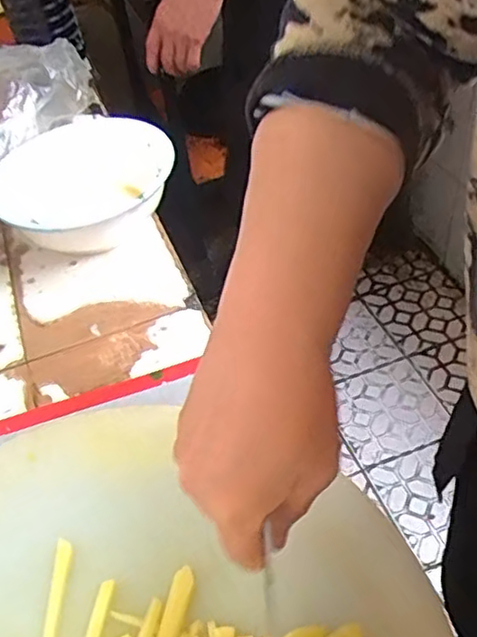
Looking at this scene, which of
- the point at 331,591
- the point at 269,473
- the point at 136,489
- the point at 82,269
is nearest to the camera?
the point at 269,473

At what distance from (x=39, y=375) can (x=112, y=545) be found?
229mm

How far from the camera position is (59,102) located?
0.88 meters

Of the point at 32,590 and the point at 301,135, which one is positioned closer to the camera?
the point at 301,135

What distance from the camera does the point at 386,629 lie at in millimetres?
364

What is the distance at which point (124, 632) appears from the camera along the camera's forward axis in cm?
36.2

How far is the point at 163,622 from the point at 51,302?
15.96 inches

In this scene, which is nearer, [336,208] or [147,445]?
[336,208]

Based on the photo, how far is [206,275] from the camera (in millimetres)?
1807

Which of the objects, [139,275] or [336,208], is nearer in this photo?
[336,208]

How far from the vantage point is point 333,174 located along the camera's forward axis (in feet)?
0.98

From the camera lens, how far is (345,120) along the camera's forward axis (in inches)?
12.03

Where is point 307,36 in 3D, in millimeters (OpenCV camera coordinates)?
(33, -139, 320)

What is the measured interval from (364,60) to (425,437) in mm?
1213

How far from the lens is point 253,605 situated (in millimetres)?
373

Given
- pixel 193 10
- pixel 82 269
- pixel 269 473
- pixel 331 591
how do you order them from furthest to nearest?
pixel 193 10
pixel 82 269
pixel 331 591
pixel 269 473

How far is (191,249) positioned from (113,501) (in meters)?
1.37

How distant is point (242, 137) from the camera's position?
1.74 m

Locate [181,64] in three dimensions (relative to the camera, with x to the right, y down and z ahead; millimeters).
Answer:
(-91, -388, 972)

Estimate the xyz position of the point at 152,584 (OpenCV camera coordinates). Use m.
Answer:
(-0.057, 0.176, 0.385)

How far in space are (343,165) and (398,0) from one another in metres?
0.08

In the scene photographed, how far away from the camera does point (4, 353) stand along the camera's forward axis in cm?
60.6

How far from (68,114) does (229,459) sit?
767mm
